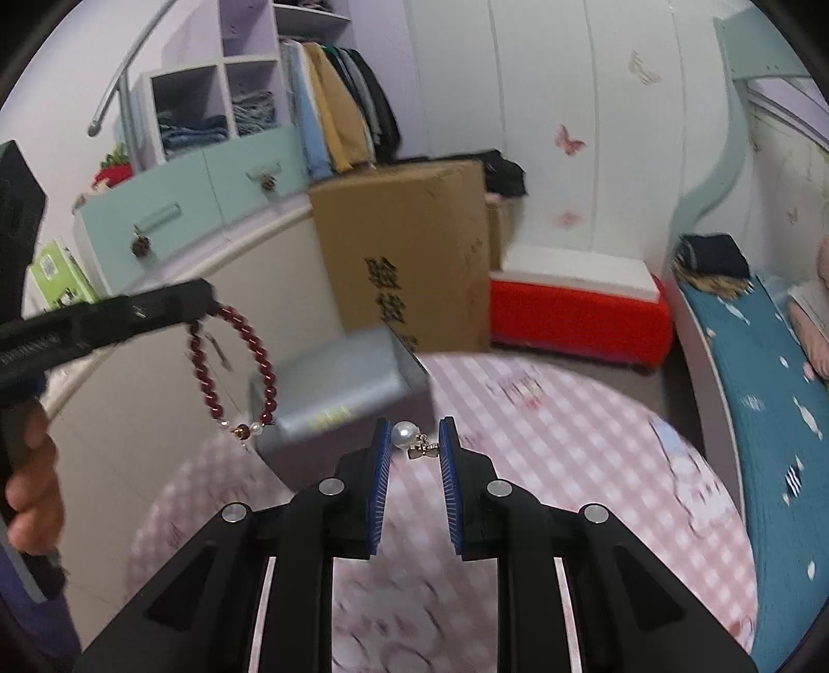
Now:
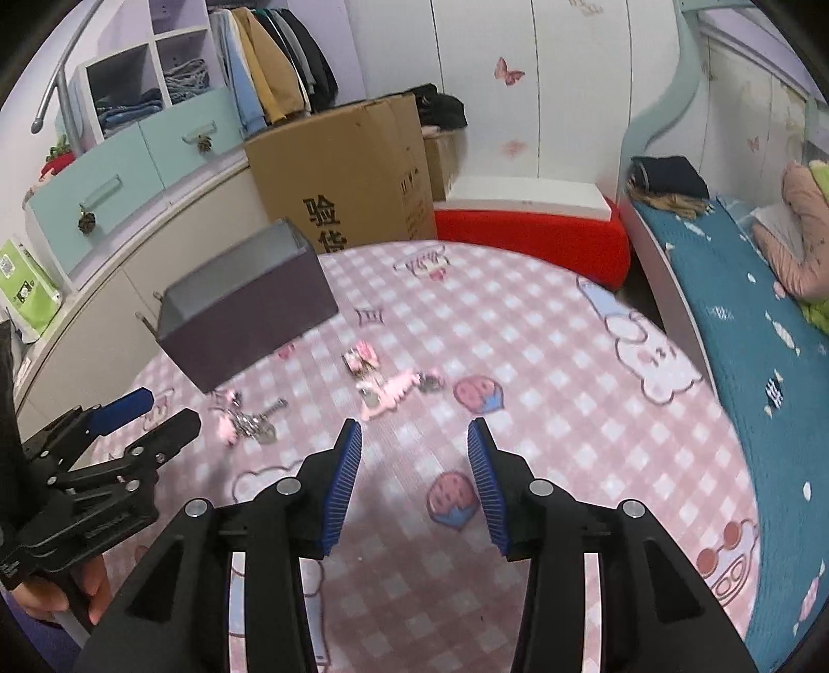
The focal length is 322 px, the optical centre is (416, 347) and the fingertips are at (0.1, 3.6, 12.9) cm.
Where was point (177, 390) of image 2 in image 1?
[258, 479]
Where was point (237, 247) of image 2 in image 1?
[327, 347]
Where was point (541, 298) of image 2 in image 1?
[606, 422]
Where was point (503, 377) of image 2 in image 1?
[572, 495]
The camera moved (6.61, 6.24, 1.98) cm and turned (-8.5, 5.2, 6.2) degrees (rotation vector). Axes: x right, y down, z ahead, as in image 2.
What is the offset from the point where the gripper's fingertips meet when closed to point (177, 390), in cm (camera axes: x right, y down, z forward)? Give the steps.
In image 1: (258, 479)
Lens distortion: too large to triangulate
Depth ≈ 23.9 cm
Right of the camera ≈ -22.5 cm
Down from the camera ≈ 4.0 cm
From the fingertips = (right, down, depth) - fingertips = (-22.5, 4.0, 23.9) - (0.1, 3.6, 12.9) = (-22.6, 0.4, 11.0) cm
Between the fingers? no
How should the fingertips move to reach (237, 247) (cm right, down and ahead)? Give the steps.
In image 1: (327, 347)
Lens distortion: too large to triangulate
Depth ≈ 26.2 cm
Right of the camera ≈ -17.1 cm
Down from the camera ≈ -9.5 cm
From the fingertips = (right, down, depth) - fingertips = (-17.1, -9.5, 26.2) - (0.1, 3.6, 12.9) = (-17.2, -13.1, 13.3) cm
Between the fingers? no
